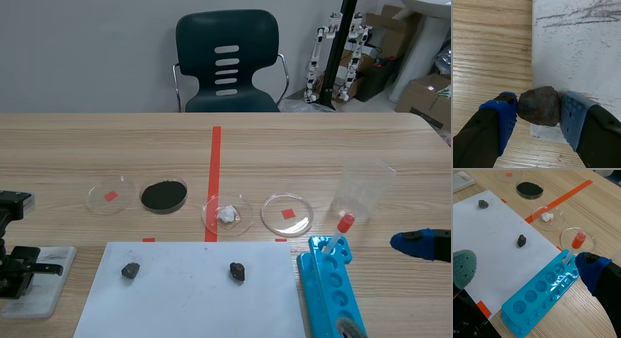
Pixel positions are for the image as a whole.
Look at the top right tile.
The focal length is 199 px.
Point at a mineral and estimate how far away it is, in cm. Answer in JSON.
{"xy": [539, 105], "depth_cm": 12.8}
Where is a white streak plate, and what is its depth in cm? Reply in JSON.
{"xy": [595, 53], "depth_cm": 9.9}
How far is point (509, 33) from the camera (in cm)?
11.6
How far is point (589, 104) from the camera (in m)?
0.111
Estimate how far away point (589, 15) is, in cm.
9.1
